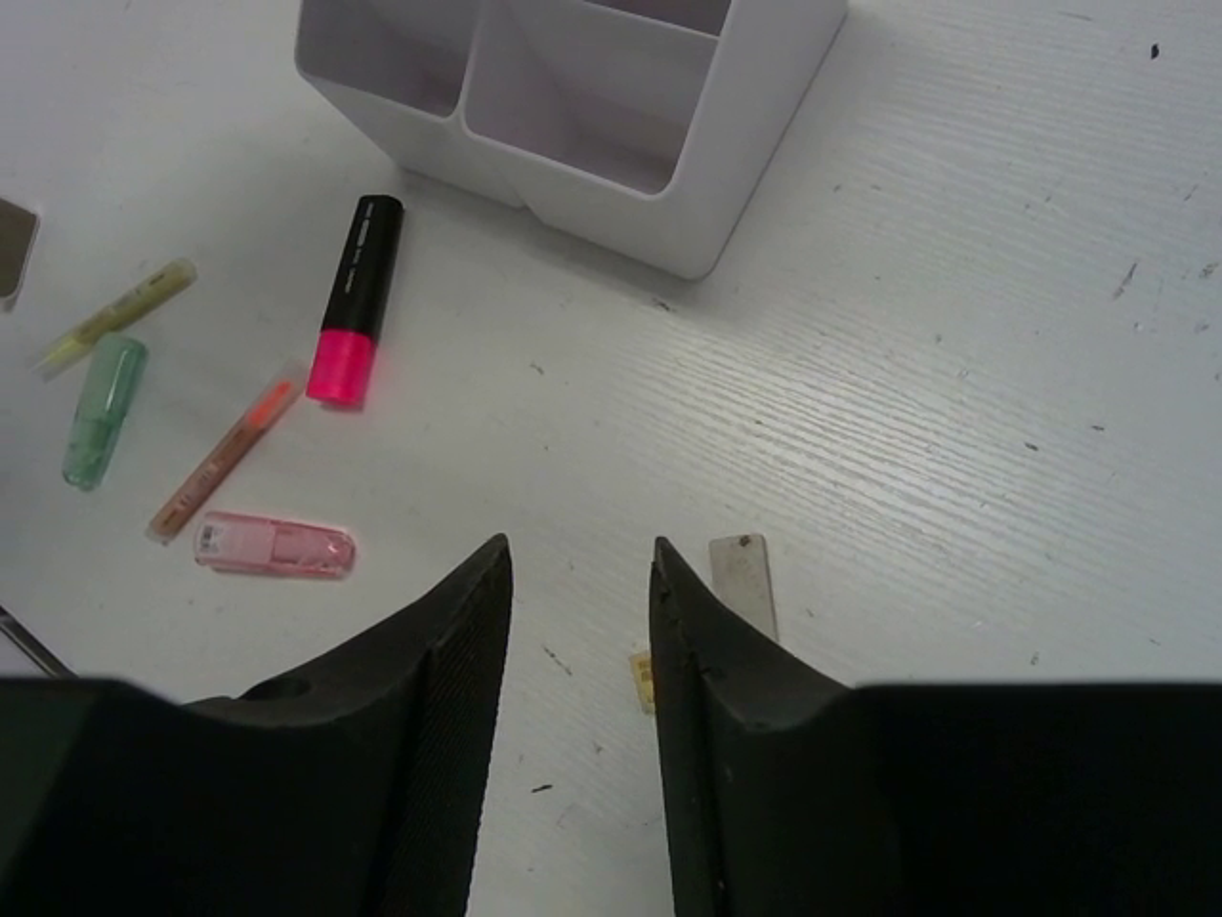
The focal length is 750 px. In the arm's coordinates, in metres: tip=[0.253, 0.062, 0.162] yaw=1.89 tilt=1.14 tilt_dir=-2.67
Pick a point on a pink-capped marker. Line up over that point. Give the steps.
Pink-capped marker: at (235, 543)
Where the gripper would land: (714, 598)
Offset right in the image ≈ -0.224 m
Offset up in the image ≈ 0.026 m
Image right, in the arm's axes = (cos(yaw), sin(yaw)) = (cos(1.89), sin(1.89)) = (-0.314, 0.949)
Image up, in the arm's axes = (-sin(yaw), cos(yaw)) = (-0.949, -0.314)
Move = offset right × image right + offset up × image up = -0.224 × (-0.314, 0.949) + 0.026 × (-0.949, -0.314) = (0.046, -0.221) m
Target = tip + move = (0.253, 0.062) + (0.046, -0.221) = (0.299, -0.159) m
Length of the move = √(0.046² + (-0.221)²) = 0.226 m
Lined up before moving (within 0.02 m)? 0.226 ≥ 0.02, so no
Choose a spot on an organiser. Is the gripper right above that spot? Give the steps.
Organiser: at (631, 119)
Where the gripper would land: (714, 598)
Offset right in the image ≈ -0.025 m
Offset up in the image ≈ 0.193 m
Image right, in the arm's axes = (cos(yaw), sin(yaw)) = (cos(1.89), sin(1.89)) = (-0.314, 0.949)
Image up, in the arm's axes = (-sin(yaw), cos(yaw)) = (-0.949, -0.314)
Move = offset right × image right + offset up × image up = -0.025 × (-0.314, 0.949) + 0.193 × (-0.949, -0.314) = (-0.175, -0.084) m
Target = tip + move = (0.253, 0.062) + (-0.175, -0.084) = (0.078, -0.022) m
Length of the move = √((-0.175)² + (-0.084)²) = 0.194 m
Lined up (within 0.02 m)? 0.194 ≥ 0.02, so no
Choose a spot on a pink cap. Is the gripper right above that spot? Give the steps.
Pink cap: at (340, 371)
Where the gripper would land: (714, 598)
Offset right in the image ≈ -0.171 m
Offset up in the image ≈ 0.105 m
Image right, in the arm's axes = (cos(yaw), sin(yaw)) = (cos(1.89), sin(1.89)) = (-0.314, 0.949)
Image up, in the arm's axes = (-sin(yaw), cos(yaw)) = (-0.949, -0.314)
Move = offset right × image right + offset up × image up = -0.171 × (-0.314, 0.949) + 0.105 × (-0.949, -0.314) = (-0.046, -0.195) m
Target = tip + move = (0.253, 0.062) + (-0.046, -0.195) = (0.207, -0.133) m
Length of the move = √((-0.046)² + (-0.195)²) = 0.200 m
Lined up (within 0.02 m)? 0.200 ≥ 0.02, so no
